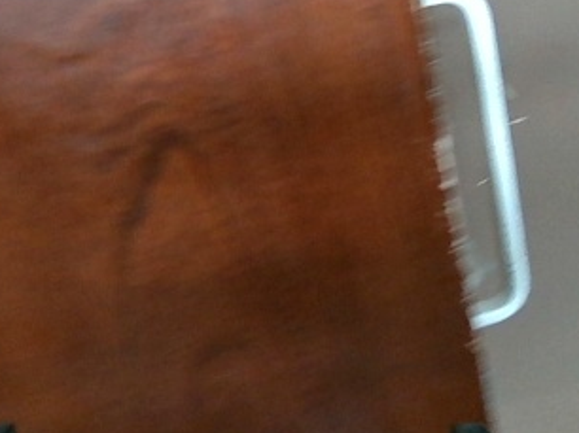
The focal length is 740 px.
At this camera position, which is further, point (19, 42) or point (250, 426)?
point (250, 426)

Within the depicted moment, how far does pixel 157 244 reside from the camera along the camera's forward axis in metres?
0.286

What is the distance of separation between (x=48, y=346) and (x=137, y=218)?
6.7 cm

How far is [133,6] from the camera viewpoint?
254mm

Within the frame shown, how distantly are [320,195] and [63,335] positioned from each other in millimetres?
118

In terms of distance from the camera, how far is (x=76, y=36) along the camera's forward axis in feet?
0.842

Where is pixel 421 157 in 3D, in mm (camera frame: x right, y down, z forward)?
(50, -22, 278)

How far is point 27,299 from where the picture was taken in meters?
0.291

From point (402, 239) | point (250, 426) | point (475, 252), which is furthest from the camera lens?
point (475, 252)

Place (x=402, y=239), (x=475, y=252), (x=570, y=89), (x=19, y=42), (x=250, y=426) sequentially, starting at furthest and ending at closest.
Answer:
(x=475, y=252) > (x=570, y=89) > (x=250, y=426) > (x=402, y=239) > (x=19, y=42)

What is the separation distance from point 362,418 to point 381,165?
0.113m

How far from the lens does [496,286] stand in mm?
534

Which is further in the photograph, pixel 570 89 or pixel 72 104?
pixel 570 89

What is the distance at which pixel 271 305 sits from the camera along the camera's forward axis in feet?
0.976

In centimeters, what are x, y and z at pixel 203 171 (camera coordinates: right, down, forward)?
(-3.2, -1.7, 27.6)

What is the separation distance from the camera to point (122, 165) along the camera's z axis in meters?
0.274

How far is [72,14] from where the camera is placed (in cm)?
25.4

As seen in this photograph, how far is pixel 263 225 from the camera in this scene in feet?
0.936

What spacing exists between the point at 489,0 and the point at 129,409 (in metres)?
0.330

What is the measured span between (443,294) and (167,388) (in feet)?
0.393

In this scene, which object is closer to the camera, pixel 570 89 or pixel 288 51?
pixel 288 51

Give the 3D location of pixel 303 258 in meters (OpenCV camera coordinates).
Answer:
(0.006, 0.016, 0.291)

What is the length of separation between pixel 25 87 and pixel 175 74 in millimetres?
54
